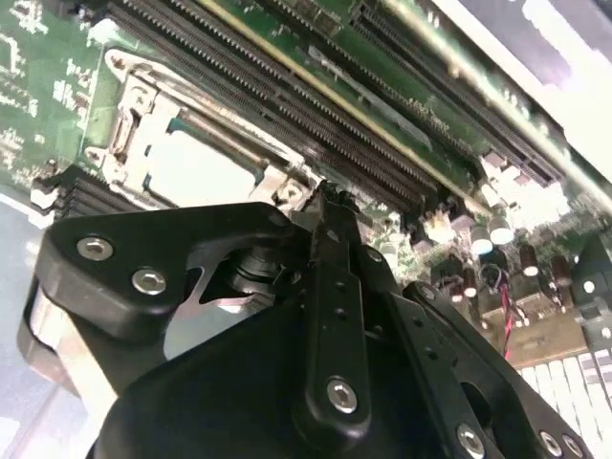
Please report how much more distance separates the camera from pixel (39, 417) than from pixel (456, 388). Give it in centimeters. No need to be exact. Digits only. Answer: 10
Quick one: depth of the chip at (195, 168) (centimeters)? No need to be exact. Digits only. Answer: 16
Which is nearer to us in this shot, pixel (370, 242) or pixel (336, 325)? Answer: pixel (336, 325)
